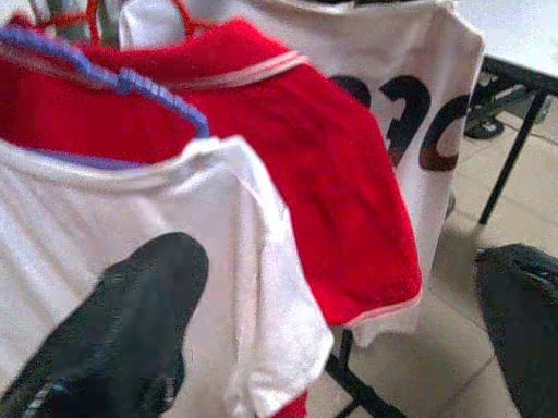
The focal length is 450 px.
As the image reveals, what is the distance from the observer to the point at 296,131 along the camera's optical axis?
1.102 ft

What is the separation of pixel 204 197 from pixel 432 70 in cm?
27.0

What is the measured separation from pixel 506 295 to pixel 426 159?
0.412 metres

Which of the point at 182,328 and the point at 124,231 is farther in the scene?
the point at 124,231

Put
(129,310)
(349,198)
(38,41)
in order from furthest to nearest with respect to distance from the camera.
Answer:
(349,198), (38,41), (129,310)

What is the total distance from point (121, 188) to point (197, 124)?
0.070 m

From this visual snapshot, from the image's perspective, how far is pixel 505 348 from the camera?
83 mm

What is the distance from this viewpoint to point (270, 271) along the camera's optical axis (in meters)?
0.292

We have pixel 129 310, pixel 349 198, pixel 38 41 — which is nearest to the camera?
pixel 129 310

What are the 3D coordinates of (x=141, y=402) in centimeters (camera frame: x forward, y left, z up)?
(7.0, 2.2, -3.0)

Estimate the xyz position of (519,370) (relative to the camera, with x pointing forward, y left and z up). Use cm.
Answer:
(7.8, -4.4, -2.9)

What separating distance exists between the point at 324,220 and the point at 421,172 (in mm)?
170

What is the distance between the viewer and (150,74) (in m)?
0.319

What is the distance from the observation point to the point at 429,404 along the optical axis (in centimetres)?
91.2

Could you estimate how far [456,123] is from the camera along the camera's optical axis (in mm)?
439

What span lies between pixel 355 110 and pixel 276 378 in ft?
0.694

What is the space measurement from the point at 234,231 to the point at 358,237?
0.424 ft

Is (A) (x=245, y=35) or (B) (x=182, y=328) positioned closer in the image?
(B) (x=182, y=328)

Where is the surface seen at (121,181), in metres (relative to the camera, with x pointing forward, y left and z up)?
(0.283, 0.098, 0.017)

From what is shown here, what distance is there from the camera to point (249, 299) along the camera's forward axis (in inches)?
12.40

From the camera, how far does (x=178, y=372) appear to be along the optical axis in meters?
0.084

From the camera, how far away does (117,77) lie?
25.1cm

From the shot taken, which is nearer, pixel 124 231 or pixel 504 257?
pixel 504 257
